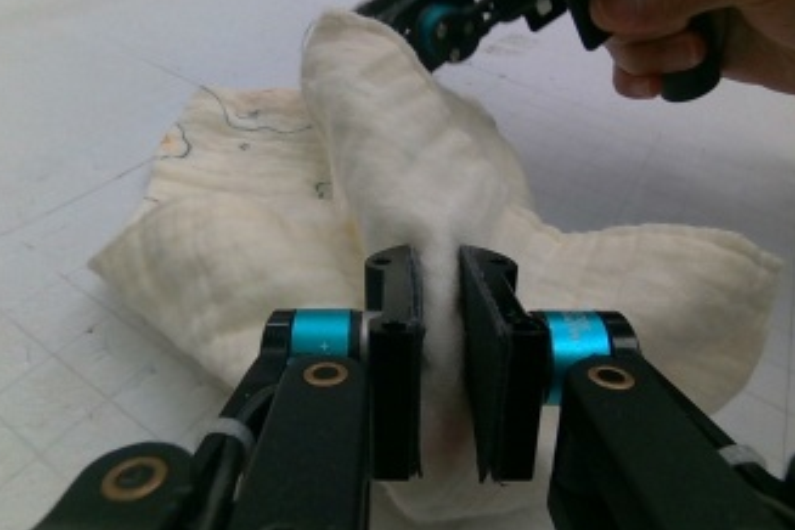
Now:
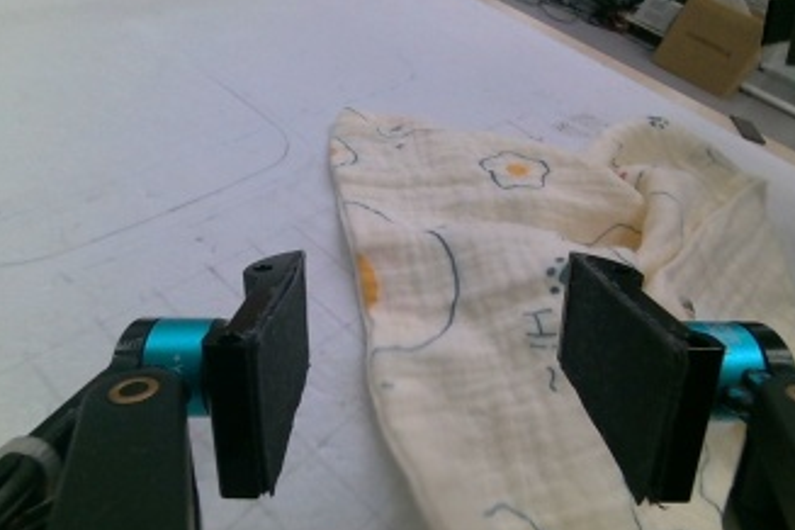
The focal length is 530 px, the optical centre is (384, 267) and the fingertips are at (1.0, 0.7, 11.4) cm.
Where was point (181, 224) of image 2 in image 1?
[129, 187]
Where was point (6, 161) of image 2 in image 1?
out of view
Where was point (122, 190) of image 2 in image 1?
[70, 167]
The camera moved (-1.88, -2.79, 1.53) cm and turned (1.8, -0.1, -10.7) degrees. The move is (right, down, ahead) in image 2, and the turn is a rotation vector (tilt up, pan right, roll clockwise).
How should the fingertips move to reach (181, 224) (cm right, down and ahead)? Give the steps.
Match in image 1: (129, 187)
Lens distortion: small
With the camera's turn undone = (129, 187) rotated by (-1.8, 0.1, 10.7) degrees = (149, 158)
Shift in y = 158 - 224 = -66 px
Pixels from centre = 158 - 267 = -109 px
Depth = (focal length × move down - pixels from centre × move ahead) / shift = (530 × (-2.79) - (-109) × 1.53) / (-66) = (-1478.7 - (-166.77)) / (-66) = -1311.93 / (-66) = 19.9 cm
Right of the camera = (x - centre x) × depth / focal length = (181 - 384) × 19.9 / 530 = -7.6 cm
Down from the camera = (y - centre y) × depth / focal length = (224 - 267) × 19.9 / 530 = -1.6 cm
Offset = (right, down, depth) - fingertips = (-7.6, -1.6, 19.9) - (1.0, 0.7, 11.4) = (-8.6, -2.3, 8.5) cm
Between the fingers? no
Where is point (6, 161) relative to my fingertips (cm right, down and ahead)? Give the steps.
Match in image 1: out of view, so can't triangulate
Depth by eye ≈ 19.5 cm
Right of the camera ≈ -14.1 cm
Down from the camera ≈ -3.9 cm
Offset = (right, down, depth) - fingertips = (-14.1, -3.9, 19.5) - (1.0, 0.7, 11.4) = (-15.1, -4.6, 8.1) cm
Between the fingers? no
